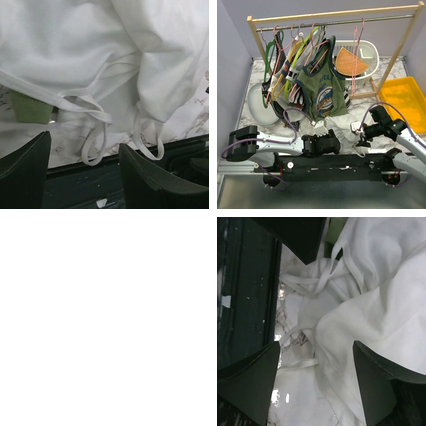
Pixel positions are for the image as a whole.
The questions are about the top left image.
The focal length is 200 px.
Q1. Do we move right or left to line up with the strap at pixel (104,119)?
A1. right

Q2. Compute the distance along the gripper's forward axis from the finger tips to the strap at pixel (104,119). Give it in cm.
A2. 3.4 centimetres

